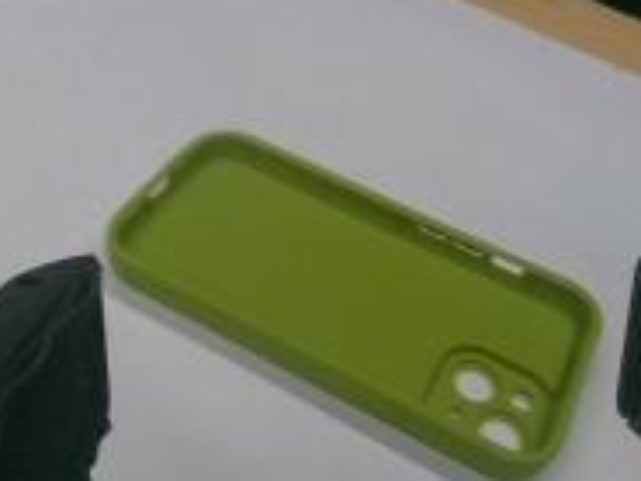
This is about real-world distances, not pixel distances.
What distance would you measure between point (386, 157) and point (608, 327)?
0.342ft

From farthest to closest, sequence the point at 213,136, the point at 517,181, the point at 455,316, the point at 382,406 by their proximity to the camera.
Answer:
the point at 517,181 → the point at 213,136 → the point at 455,316 → the point at 382,406

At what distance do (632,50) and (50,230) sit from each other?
332 mm

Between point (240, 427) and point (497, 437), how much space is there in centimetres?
7.5

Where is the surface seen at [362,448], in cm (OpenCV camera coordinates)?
(1.2, 5.9, 21.1)

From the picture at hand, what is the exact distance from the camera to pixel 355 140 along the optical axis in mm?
306

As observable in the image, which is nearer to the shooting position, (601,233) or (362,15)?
(601,233)

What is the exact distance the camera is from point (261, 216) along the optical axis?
0.26 meters

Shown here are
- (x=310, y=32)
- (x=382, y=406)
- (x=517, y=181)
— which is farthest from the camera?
(x=310, y=32)

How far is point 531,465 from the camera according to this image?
206 millimetres

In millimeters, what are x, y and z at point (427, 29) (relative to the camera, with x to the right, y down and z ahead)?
(52, -103, 372)

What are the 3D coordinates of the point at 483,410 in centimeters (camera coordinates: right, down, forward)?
(4.8, 5.0, 22.3)

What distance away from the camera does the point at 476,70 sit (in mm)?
353

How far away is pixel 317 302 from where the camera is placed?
240 millimetres

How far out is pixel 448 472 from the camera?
0.21 meters

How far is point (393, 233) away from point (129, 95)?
0.406 feet

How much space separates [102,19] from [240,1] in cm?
6.8

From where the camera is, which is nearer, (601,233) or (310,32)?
(601,233)

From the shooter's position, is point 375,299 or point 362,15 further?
point 362,15

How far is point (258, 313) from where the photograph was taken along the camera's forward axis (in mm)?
234

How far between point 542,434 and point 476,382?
24 mm

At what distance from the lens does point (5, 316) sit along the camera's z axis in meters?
0.08

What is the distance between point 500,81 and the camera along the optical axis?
350 mm
